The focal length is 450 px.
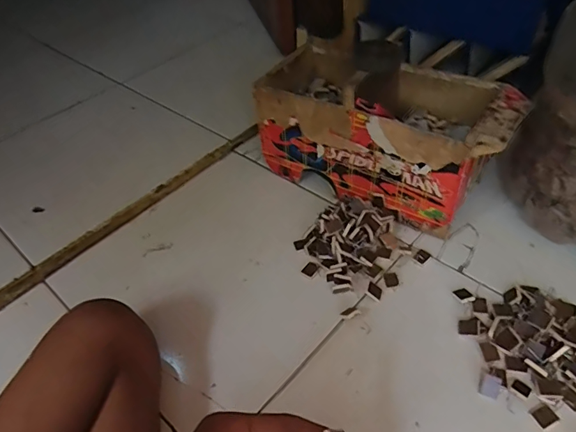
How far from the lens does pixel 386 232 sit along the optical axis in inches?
25.93

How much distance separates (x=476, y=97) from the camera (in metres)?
0.651

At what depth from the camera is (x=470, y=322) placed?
55.1cm

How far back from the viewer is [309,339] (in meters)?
0.568

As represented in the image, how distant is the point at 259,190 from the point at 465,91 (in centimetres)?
35.1

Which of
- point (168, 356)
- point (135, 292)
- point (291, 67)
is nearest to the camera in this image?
point (168, 356)

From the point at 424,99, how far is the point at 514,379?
17.08 inches

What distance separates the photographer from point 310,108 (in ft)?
2.144

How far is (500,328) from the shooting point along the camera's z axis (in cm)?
54.0

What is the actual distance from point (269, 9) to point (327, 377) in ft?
2.777

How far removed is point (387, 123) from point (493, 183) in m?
0.232

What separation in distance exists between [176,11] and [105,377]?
1.178m

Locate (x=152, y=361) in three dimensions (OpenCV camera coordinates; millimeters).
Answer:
(-152, 163, 501)

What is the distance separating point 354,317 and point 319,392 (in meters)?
0.109

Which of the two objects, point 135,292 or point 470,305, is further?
point 135,292

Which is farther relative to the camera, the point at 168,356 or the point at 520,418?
the point at 168,356

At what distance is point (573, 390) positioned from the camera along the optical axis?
486mm

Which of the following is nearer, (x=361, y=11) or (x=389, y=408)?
(x=389, y=408)

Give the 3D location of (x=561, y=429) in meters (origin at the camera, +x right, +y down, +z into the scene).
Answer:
(0.287, 0.223, 0.467)

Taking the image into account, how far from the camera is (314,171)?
0.754 m

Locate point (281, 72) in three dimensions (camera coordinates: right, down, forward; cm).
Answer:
(-1.1, -22.6, 70.3)

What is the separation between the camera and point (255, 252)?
66.4 cm

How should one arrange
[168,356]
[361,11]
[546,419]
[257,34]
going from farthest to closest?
[257,34], [361,11], [168,356], [546,419]
